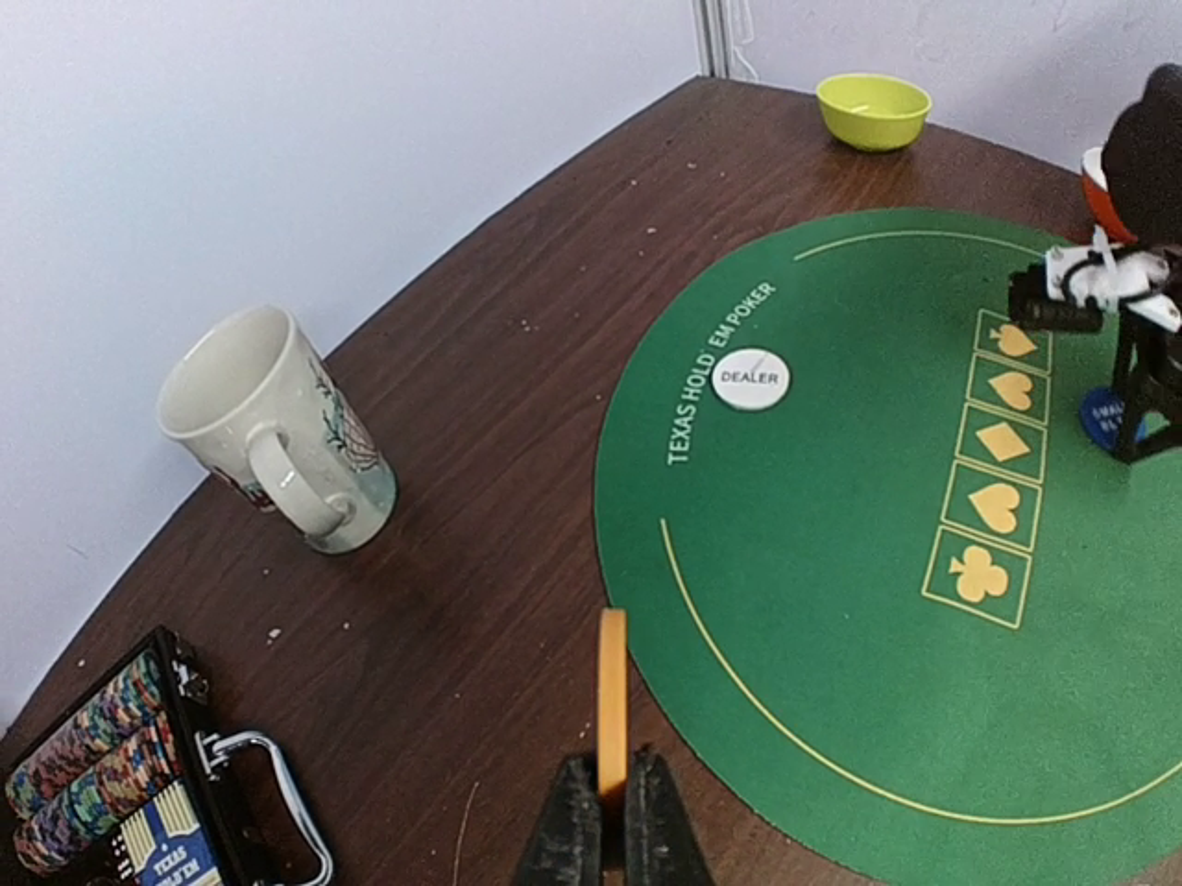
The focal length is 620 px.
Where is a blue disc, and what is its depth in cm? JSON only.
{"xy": [1101, 410], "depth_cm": 30.0}
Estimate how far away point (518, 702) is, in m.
0.291
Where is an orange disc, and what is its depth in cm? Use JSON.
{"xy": [610, 683], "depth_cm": 9.2}
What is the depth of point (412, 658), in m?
0.314
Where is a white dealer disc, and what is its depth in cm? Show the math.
Location: (752, 379)
Opposite edges: (711, 380), (789, 380)
Size in pixels = 789 - 711 = 78 px
Physical size ≈ 4.8 cm
Distance from the camera = focal length * physical size / size in pixels = 620 * 4.8 / 78 = 38.2 cm
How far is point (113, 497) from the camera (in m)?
0.380
